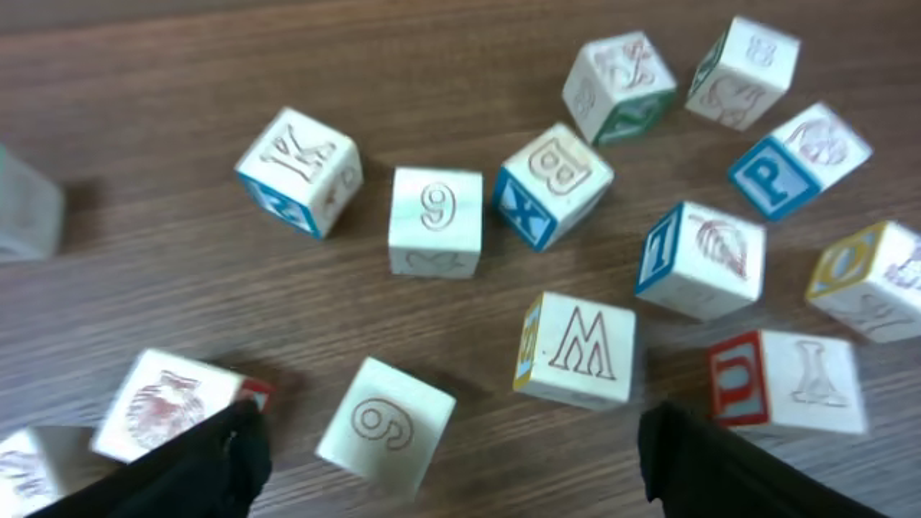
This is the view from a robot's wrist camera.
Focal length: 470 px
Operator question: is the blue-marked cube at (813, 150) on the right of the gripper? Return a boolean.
True
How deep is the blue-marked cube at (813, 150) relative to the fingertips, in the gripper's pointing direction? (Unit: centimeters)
10.8 cm.
